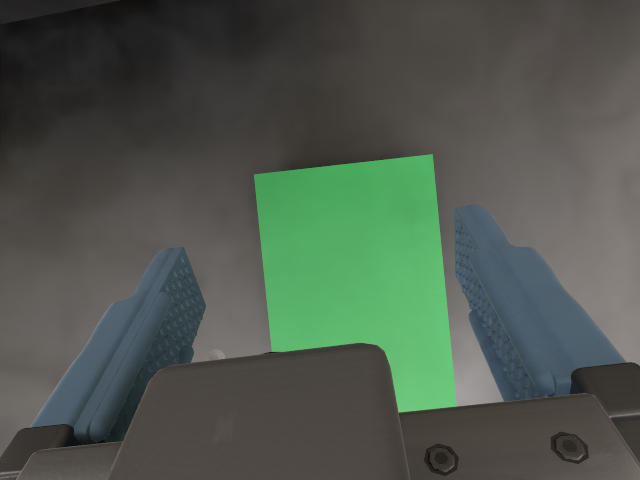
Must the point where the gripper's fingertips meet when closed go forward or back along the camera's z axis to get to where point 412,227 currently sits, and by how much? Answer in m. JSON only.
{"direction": "forward", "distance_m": 0.034}

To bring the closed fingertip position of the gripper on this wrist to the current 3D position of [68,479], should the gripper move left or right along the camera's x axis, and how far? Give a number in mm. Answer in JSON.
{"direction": "left", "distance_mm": 41}

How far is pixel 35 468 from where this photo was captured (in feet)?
0.24

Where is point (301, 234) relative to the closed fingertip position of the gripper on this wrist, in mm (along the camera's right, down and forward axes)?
(-9, -10, 38)

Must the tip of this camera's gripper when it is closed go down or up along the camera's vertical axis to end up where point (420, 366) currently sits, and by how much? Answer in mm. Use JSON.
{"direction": "down", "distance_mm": 49}

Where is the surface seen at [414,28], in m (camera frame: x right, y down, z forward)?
(0.052, -0.116, 0.239)

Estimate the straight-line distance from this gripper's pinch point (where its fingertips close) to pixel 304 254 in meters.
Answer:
0.04

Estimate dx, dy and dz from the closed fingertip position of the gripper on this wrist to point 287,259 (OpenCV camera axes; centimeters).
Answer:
(-1.5, 0.2, 3.9)

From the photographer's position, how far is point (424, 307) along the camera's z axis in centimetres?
19.2

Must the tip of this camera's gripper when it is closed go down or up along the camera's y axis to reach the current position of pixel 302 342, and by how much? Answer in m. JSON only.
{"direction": "down", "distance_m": 0.039}

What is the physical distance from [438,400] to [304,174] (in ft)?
0.38

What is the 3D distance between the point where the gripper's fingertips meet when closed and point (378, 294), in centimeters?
4.7

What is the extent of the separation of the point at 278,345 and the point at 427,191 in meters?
0.10

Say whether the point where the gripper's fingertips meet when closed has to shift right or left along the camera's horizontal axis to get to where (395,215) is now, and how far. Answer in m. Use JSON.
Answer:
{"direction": "right", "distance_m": 0.033}

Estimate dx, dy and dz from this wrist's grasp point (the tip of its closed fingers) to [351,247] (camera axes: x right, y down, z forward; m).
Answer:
(0.013, -0.004, 0.036)

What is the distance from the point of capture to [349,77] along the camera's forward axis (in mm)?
243

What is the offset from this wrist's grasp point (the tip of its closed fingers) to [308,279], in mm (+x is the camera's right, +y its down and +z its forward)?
(-6, 11, 38)

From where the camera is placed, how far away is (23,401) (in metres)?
0.26

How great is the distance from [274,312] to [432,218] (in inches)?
3.24

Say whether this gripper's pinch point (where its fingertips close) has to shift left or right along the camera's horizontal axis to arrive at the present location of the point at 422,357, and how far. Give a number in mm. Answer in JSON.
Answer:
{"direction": "right", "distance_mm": 45}
